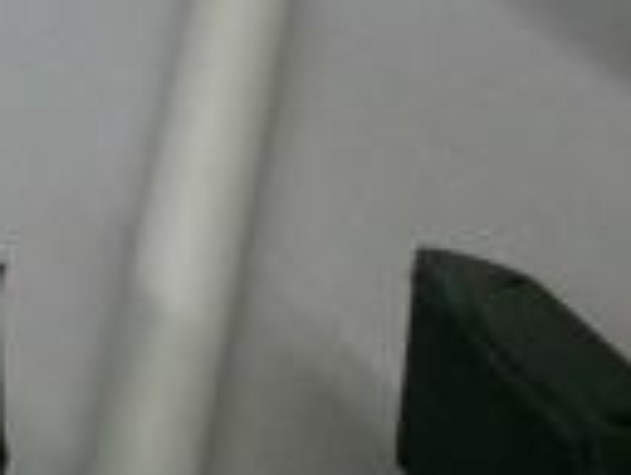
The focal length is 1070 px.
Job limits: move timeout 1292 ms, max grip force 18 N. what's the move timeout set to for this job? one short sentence The move timeout is 1292 ms.
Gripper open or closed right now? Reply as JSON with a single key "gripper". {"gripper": "open"}
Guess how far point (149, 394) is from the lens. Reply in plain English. Its depth is about 11.9 cm.
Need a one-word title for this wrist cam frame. Rod
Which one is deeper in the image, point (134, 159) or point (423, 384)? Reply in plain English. Point (134, 159), by depth.
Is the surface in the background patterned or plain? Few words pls Plain, no pattern
